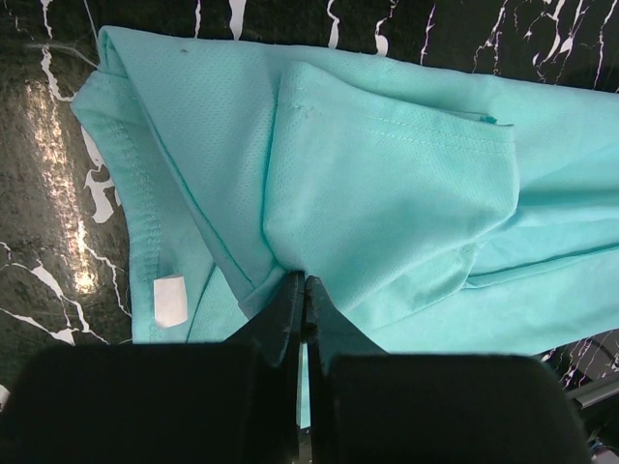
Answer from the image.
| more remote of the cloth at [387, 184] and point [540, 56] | point [540, 56] |
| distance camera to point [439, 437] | 29 millimeters |
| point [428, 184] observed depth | 190 millimeters |
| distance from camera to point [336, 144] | 163 millimeters |
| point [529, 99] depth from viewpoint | 213 millimeters |
